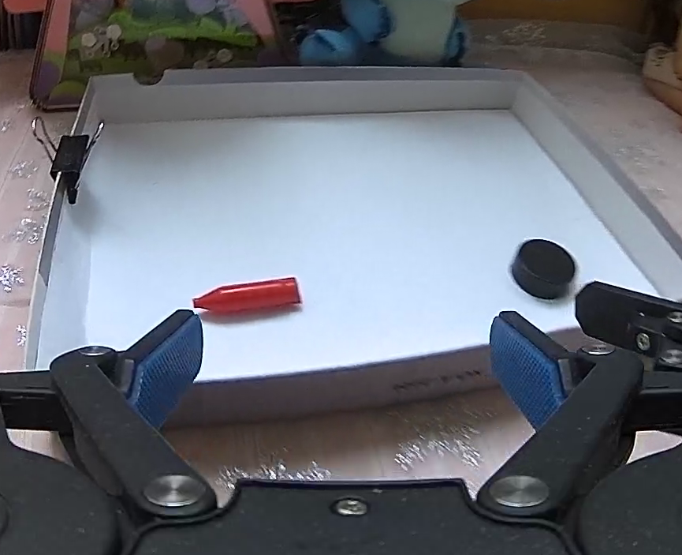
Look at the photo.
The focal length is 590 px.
1. What's farther from the viewpoint: the spot at (666,100) or the spot at (243,389)?
spot at (666,100)
2. How far from the camera would you say the spot at (184,14) is in centimetres? Digits only.
35.3
3. distance camera the spot at (356,476)
(Unit: centimetres) Digits only.
20.9
4. Any idea how far the spot at (243,389) is from the spot at (184,14) in centimetres? Digits only.
27.2
